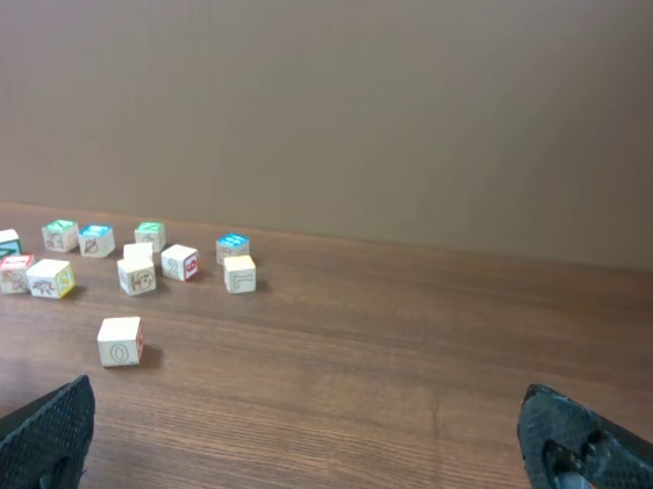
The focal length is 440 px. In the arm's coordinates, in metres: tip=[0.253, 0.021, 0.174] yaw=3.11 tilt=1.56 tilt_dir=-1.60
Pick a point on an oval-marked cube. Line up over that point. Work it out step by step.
Oval-marked cube: at (49, 277)
Spot straight below the gripper: below the image
Error right in the image ≈ -0.255 m
Error up in the image ≈ 0.315 m
Image right, in the arm's axes = (cos(yaw), sin(yaw)) = (cos(3.11), sin(3.11)) = (-1.000, 0.032)
Image up, in the arm's axes = (-sin(yaw), cos(yaw)) = (-0.032, -1.000)
Move = error right × image right + error up × image up = -0.255 × (-1.000, 0.032) + 0.315 × (-0.032, -1.000) = (0.245, -0.323) m
New position = tip + move = (0.253, 0.021) + (0.245, -0.323) = (0.498, -0.302) m
Distance to move = √(0.245² + (-0.323)²) = 0.405 m
Lined up already (within 0.02 m)? 0.405 ≥ 0.02, so no
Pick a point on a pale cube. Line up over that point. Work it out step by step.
Pale cube: at (119, 338)
Spot straight below the gripper: below the image
Error right in the image ≈ -0.145 m
Error up in the image ≈ 0.219 m
Image right, in the arm's axes = (cos(yaw), sin(yaw)) = (cos(3.11), sin(3.11)) = (-1.000, 0.032)
Image up, in the arm's axes = (-sin(yaw), cos(yaw)) = (-0.032, -1.000)
Move = error right × image right + error up × image up = -0.145 × (-1.000, 0.032) + 0.219 × (-0.032, -1.000) = (0.138, -0.224) m
New position = tip + move = (0.253, 0.021) + (0.138, -0.224) = (0.391, -0.203) m
Distance to move = √(0.138² + (-0.224)²) = 0.263 m
Lined up already (within 0.02 m)? 0.263 ≥ 0.02, so no
